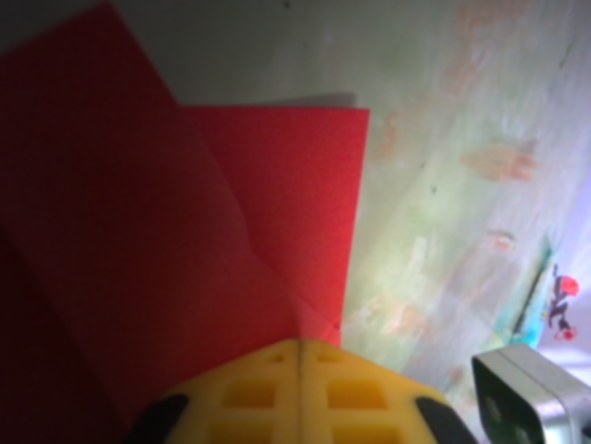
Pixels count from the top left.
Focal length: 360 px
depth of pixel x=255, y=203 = 3 inches.
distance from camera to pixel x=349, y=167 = 3 inches.
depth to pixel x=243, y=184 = 3 inches.
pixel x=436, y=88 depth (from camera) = 4 inches.
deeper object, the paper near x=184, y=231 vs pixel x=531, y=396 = Pixel x=531, y=396.
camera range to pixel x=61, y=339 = 2 inches.
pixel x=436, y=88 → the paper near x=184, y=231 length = 4 inches.
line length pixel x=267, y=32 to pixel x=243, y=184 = 1 inch.
